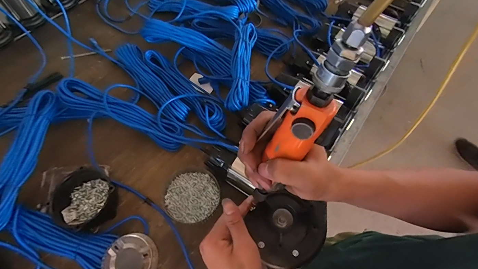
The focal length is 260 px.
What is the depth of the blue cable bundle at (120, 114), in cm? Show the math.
Endpoints: (57, 90), (181, 143)
True size ≈ 35.5 cm
Size in the image = √((181 - 57)² + (143 - 90)²) = 135 px
Distance = focal length × true size / size in the image = 260 × 35.5 / 135 = 68.4 cm
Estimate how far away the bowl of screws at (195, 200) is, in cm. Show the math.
Endpoints: (163, 196), (220, 196)
True size ≈ 13.9 cm
Size in the image = 220 - 163 = 57 px
Distance = focal length × true size / size in the image = 260 × 13.9 / 57 = 63.4 cm
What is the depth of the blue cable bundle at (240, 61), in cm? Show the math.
Endpoints: (251, 23), (234, 110)
True size ≈ 26.5 cm
Size in the image = √((251 - 234)² + (110 - 23)²) = 89 px
Distance = focal length × true size / size in the image = 260 × 26.5 / 89 = 77.4 cm
